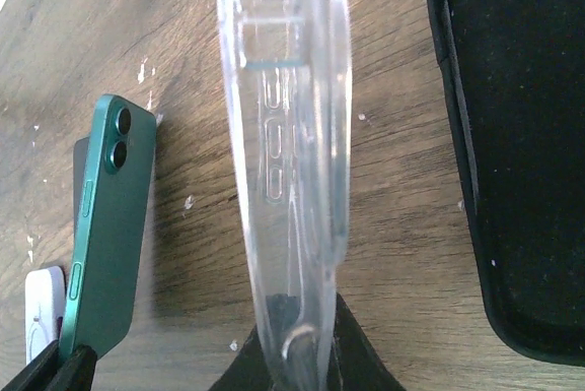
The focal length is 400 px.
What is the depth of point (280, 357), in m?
0.066
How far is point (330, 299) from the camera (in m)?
0.065
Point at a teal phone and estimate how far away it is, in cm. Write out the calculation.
Pixel: (102, 279)
Opposite edges: (93, 348), (127, 101)
Size in pixels = sqrt((127 - 93)^2 + (348 - 101)^2) = 249 px
True size ≈ 13.2 cm
Depth = focal length * true size / size in pixels = 400 * 13.2 / 249 = 21.2 cm
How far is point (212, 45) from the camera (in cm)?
23.2
